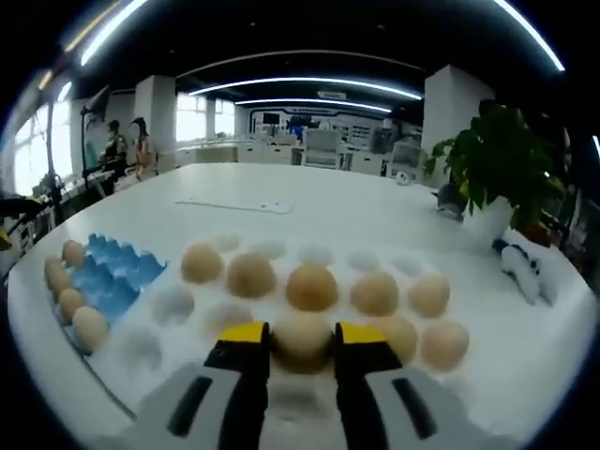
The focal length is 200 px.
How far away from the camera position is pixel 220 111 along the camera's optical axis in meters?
4.98

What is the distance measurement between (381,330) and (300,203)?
0.36m

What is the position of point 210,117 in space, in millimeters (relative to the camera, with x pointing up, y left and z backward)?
(3490, 2820, -4818)

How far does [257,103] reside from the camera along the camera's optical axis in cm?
540.4

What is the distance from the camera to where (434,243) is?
31.2cm

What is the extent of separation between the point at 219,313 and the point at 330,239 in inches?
8.12

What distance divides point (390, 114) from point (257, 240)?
21.868 ft

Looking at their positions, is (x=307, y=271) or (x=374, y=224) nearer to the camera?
(x=307, y=271)

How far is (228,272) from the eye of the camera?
155 millimetres

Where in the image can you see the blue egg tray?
[117,271]

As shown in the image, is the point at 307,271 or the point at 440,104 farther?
the point at 440,104

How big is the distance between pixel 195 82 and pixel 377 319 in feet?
19.04

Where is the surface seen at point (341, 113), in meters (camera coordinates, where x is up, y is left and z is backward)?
(3.739, -1.245, -5.372)

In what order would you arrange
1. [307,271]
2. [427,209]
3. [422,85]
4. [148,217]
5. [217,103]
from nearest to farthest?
[307,271] < [148,217] < [427,209] < [422,85] < [217,103]

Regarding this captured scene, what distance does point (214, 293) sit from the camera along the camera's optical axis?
0.469 ft

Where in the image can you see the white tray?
(150, 352)

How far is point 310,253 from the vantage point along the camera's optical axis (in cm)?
20.9

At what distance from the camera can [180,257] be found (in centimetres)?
17.8

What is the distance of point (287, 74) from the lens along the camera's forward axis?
3.61m
